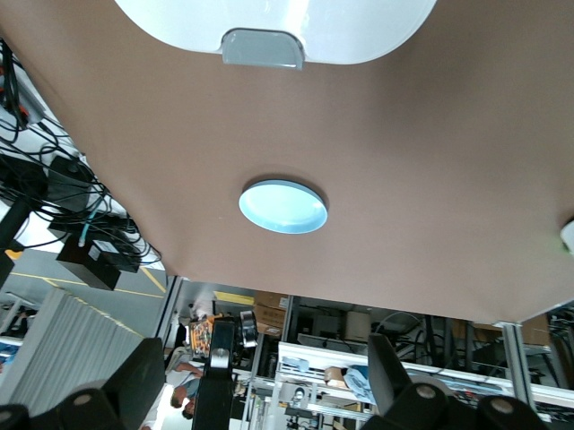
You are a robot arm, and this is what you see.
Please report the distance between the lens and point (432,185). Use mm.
617

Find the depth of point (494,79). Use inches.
16.7

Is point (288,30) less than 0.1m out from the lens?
no

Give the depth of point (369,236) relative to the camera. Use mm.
806

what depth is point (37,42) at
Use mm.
485

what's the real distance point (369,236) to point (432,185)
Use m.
0.227

